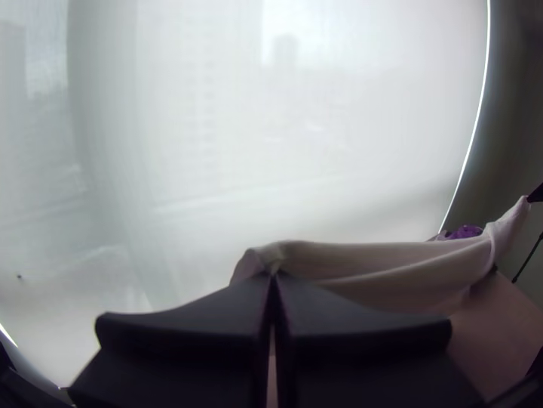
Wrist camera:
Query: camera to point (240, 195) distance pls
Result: About 53.5 cm from the camera.
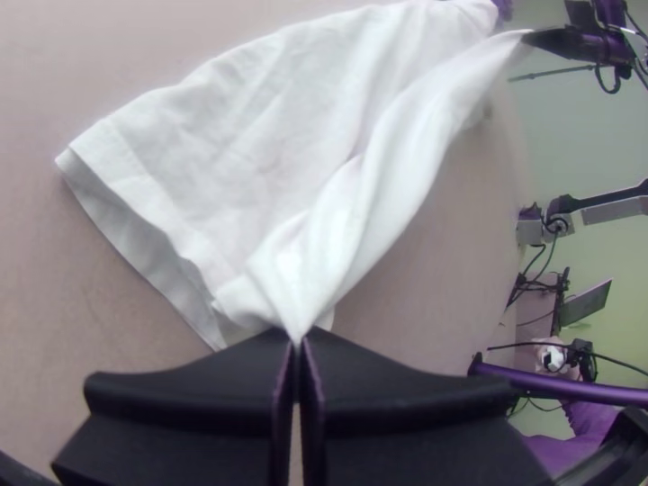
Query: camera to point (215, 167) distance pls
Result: About 15.7 cm from the camera.
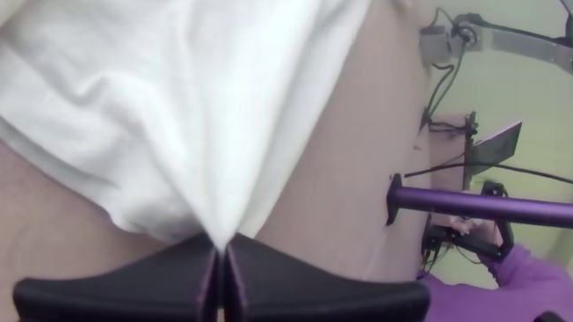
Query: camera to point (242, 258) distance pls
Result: About 7.2 cm from the camera.
